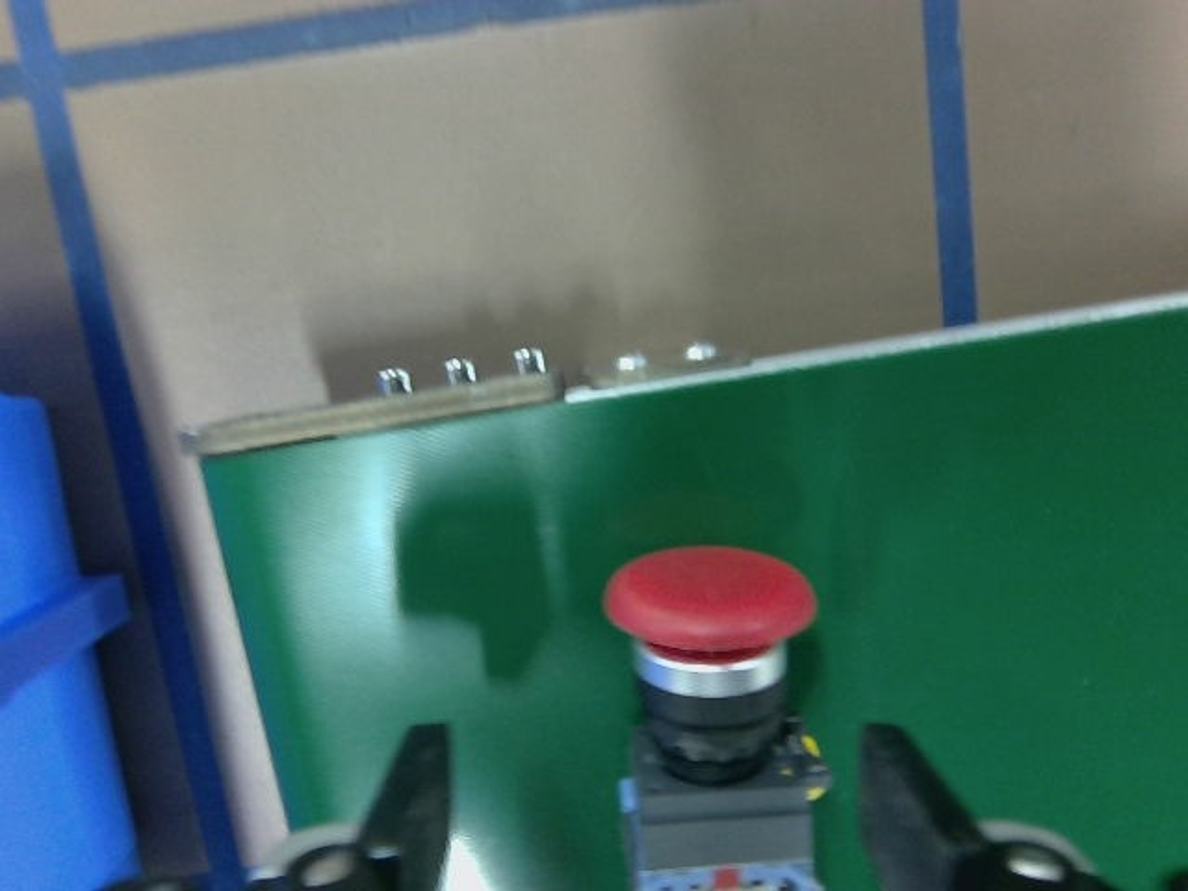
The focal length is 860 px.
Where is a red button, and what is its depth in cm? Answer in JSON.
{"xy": [691, 602], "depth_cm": 17.7}
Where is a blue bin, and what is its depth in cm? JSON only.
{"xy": [67, 836], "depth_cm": 23.0}
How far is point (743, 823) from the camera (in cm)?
18.2
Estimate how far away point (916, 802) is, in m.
0.117
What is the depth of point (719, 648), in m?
0.175
